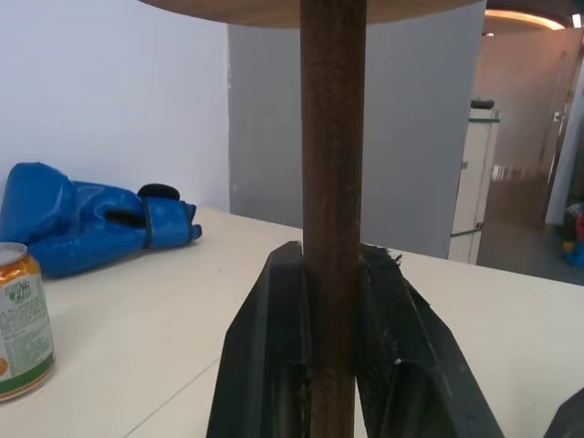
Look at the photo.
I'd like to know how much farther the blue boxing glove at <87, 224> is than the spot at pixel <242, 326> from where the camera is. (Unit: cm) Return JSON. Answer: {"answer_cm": 43.9}
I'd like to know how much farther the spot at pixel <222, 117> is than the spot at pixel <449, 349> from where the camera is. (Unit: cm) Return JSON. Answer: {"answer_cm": 82.8}
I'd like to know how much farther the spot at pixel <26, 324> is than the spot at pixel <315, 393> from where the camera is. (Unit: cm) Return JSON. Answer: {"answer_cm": 20.0}
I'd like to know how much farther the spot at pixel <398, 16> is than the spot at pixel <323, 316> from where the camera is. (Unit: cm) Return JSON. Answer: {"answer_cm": 2.1}
